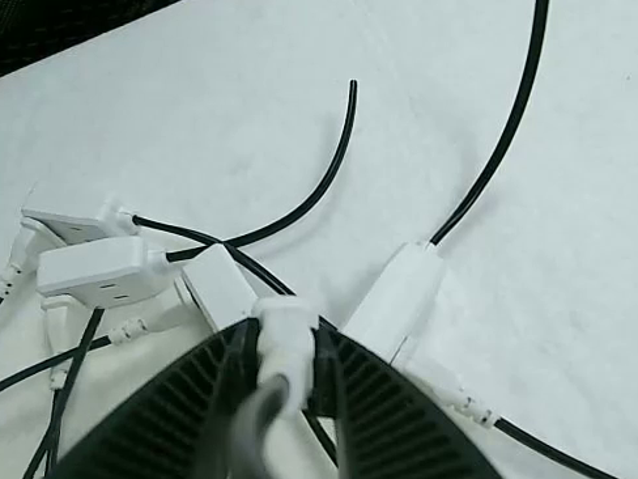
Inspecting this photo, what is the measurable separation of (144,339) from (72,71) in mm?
205

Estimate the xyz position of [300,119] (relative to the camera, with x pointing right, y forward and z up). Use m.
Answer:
(-0.010, 0.299, 0.060)

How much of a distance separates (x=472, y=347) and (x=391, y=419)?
0.127 m

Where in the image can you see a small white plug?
[285,319]

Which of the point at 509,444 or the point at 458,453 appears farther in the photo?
the point at 509,444

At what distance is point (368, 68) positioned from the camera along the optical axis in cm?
30.6

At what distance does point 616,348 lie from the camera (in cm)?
20.9

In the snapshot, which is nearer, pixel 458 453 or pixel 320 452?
pixel 458 453

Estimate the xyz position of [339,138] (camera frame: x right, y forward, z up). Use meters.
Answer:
(0.010, 0.287, 0.049)

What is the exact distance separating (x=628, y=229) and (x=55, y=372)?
0.782 feet

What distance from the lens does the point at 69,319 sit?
240mm

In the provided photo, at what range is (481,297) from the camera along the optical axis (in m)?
0.229

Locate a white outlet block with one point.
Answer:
[103, 271]

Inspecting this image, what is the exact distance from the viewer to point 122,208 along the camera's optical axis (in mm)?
273

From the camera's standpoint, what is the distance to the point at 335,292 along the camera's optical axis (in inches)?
9.63

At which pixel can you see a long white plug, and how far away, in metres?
(400, 300), 0.213 metres

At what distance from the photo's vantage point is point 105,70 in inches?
14.23

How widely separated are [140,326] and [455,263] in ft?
0.441

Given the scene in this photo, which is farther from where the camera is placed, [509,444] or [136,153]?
[136,153]

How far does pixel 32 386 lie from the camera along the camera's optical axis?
0.255 metres
